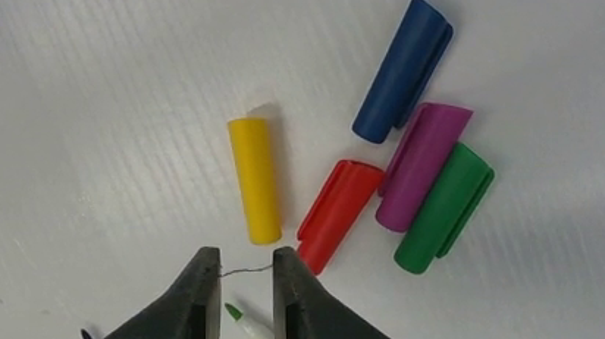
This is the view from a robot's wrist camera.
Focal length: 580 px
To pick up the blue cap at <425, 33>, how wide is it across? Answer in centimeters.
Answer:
1.5 cm or so.
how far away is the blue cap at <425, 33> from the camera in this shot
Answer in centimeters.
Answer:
15.8 cm from the camera.
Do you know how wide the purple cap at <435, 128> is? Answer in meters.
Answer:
It measures about 0.014 m.
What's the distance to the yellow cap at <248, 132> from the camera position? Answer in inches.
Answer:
About 7.1 in from the camera.
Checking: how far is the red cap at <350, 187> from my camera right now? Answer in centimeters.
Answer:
17.9 cm.
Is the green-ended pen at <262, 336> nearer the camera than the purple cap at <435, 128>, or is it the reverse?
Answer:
Pretty sure it's the purple cap.
